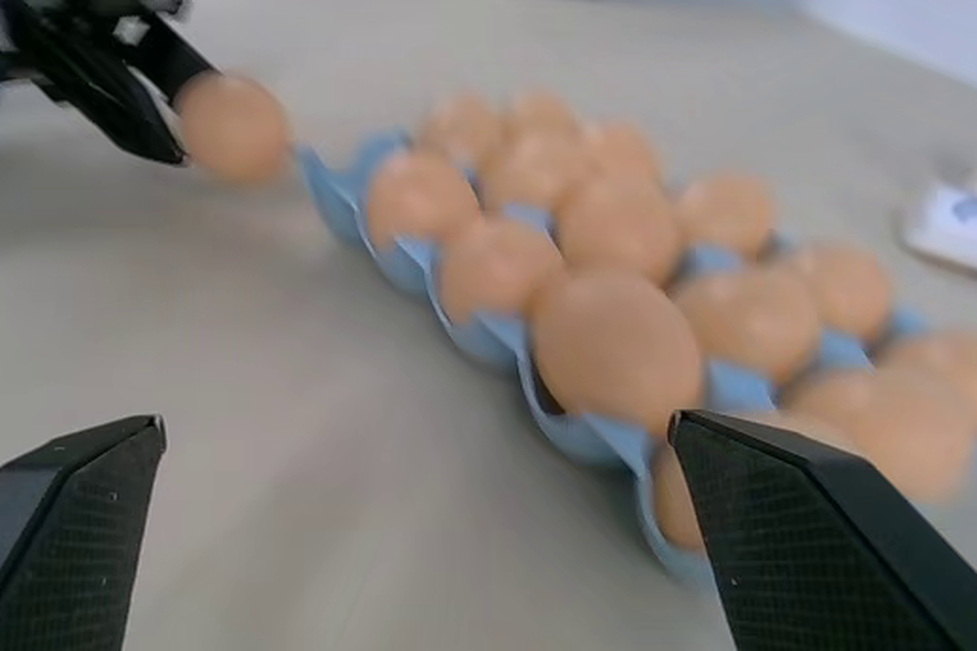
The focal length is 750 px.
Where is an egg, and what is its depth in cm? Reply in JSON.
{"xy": [613, 346], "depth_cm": 20.1}
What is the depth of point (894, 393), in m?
0.209
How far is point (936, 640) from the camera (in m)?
0.057
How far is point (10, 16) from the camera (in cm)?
28.4
